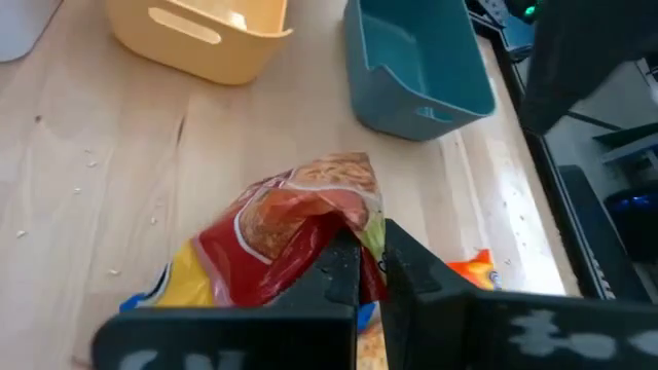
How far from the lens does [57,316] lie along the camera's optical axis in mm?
184

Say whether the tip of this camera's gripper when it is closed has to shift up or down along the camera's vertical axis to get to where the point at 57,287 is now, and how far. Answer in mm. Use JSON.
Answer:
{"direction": "down", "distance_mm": 40}

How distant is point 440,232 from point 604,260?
220.8cm

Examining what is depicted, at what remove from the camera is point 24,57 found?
229 mm

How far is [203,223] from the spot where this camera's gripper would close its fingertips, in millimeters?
166

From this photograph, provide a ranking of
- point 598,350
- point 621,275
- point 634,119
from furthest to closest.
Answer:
1. point 634,119
2. point 621,275
3. point 598,350

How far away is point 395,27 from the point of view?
0.442 m

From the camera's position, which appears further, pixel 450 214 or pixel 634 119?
pixel 634 119

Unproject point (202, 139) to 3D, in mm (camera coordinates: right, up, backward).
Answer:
(-100, 37, -266)

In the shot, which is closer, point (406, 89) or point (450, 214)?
point (406, 89)

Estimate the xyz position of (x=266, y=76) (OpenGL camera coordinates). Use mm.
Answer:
(-59, 105, -321)

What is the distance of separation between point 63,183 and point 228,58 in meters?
0.142

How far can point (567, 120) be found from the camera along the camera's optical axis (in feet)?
8.009

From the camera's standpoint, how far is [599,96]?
2.921m

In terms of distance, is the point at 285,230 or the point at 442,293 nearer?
the point at 442,293

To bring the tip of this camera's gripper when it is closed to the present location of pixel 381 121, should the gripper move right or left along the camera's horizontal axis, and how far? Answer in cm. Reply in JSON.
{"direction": "right", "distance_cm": 4.5}

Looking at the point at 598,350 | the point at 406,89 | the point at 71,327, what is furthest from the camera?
the point at 406,89

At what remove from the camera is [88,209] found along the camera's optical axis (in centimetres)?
21.1

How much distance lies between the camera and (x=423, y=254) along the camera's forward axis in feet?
0.262

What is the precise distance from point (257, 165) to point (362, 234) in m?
0.206

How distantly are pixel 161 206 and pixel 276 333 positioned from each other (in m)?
0.227

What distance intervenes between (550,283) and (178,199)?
0.420 metres

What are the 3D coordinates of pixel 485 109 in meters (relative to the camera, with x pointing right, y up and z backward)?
(0.164, 0.079, -0.344)

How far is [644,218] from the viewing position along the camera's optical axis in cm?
208.0

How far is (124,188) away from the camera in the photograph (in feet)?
0.741

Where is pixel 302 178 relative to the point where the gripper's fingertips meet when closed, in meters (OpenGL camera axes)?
(-0.019, 0.021, -0.004)

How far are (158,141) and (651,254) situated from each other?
279.6 cm
